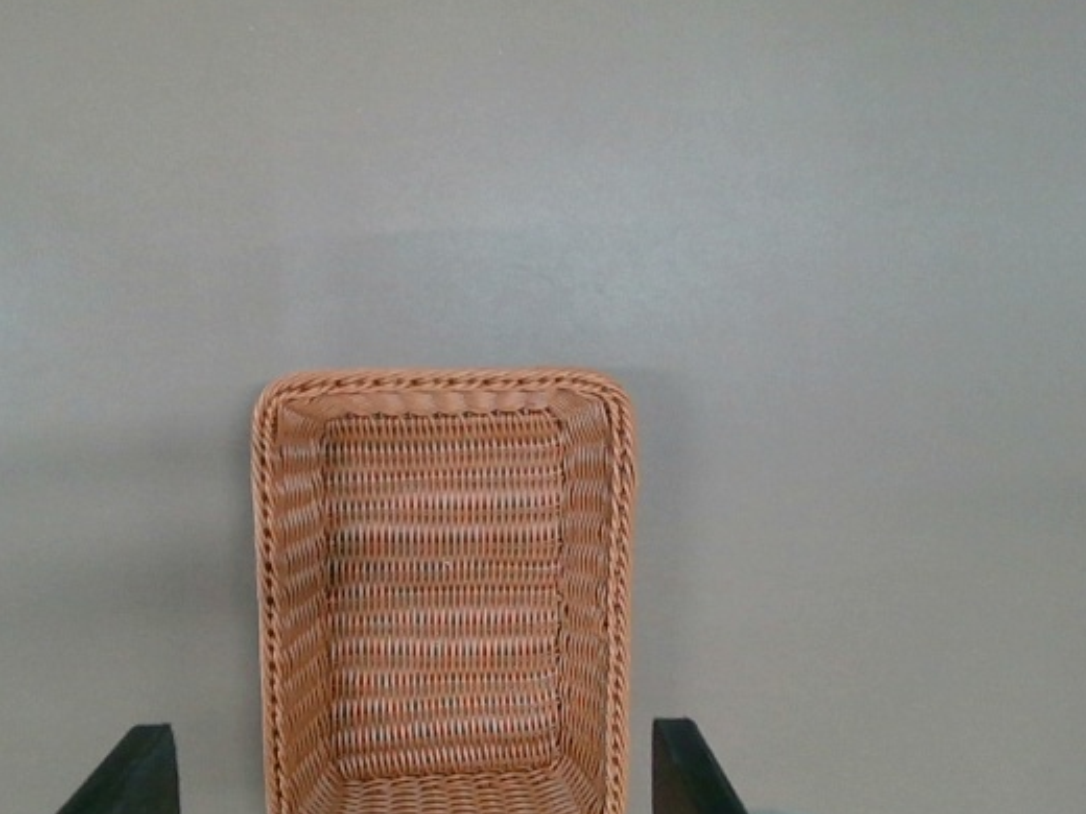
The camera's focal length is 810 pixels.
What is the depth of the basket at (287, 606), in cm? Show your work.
Physical span ~ 23.7 cm
Opposite edges: (261, 619), (626, 616)
Span in pixels = sqrt((626 - 261)**2 + (619 - 616)**2) = 365 px
Distance = focal length * physical span / span in pixels = 810 * 23.7 / 365 = 52.6 cm
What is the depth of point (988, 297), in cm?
56.1
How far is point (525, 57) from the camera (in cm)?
53.4
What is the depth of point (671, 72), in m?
0.538
